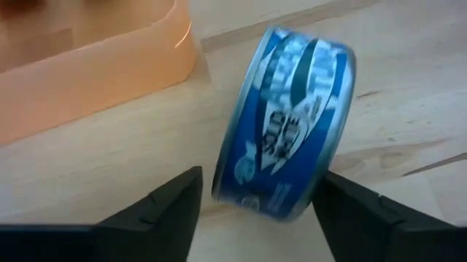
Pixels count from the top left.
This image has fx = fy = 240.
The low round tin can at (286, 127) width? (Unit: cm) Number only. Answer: 3.5
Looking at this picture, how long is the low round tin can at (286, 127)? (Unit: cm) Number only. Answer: 6.8
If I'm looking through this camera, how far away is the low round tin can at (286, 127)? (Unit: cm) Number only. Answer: 7.7
